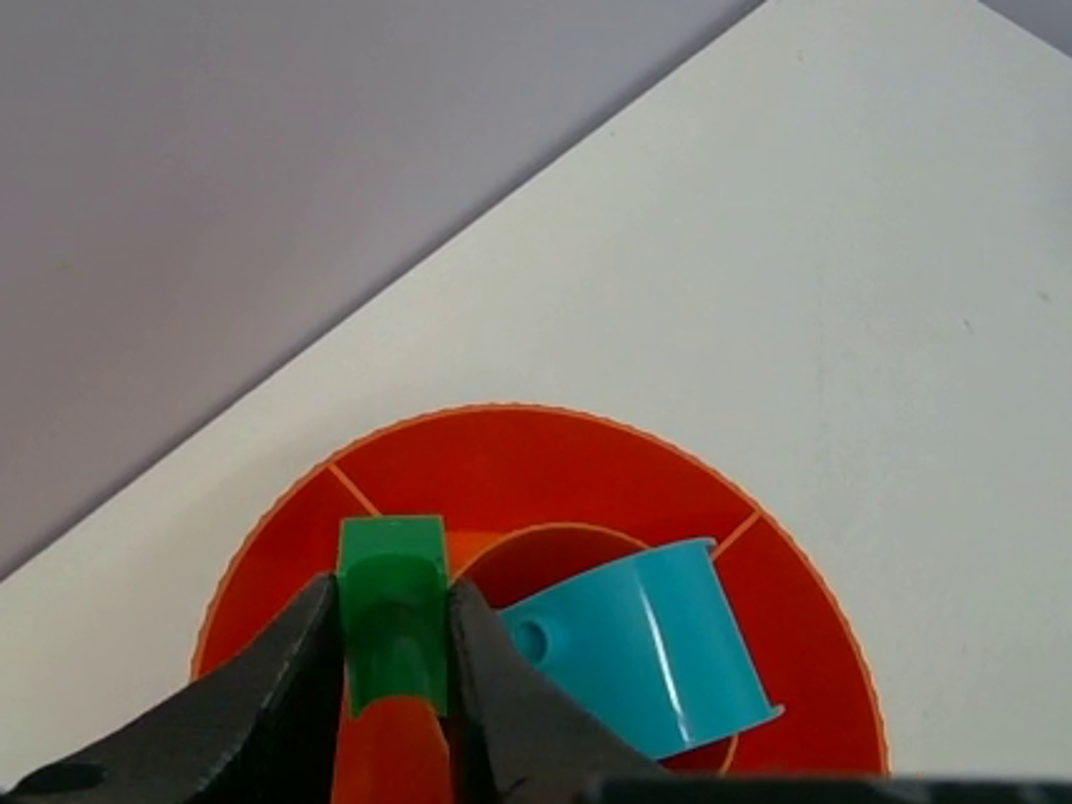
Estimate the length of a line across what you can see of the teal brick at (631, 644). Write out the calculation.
True size ≈ 3.2 cm
Edge pixels: (600, 565), (676, 754)
Apparent size = √((676 − 600)² + (754 − 565)²) = 204 px
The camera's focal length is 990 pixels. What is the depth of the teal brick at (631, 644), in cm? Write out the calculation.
Depth = focal length × true size / apparent size = 990 × 3.2 / 204 = 15.5 cm
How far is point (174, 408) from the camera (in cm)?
31.2
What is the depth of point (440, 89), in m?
0.31
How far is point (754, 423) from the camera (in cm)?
38.0
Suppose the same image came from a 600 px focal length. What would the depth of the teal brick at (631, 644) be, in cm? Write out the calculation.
Depth = focal length × true size / apparent size = 600 × 3.2 / 204 = 9.4 cm
